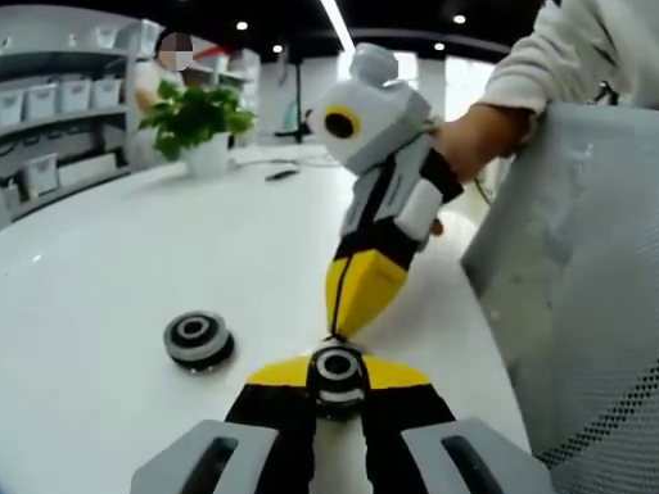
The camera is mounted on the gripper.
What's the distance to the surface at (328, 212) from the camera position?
40.3 centimetres from the camera.
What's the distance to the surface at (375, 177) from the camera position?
19.6 centimetres from the camera.
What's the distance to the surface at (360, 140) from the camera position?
18.0 centimetres from the camera.
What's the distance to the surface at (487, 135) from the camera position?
19.7 centimetres from the camera.
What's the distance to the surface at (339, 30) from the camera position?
314.2 centimetres from the camera.
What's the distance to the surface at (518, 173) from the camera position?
21.3 centimetres from the camera.
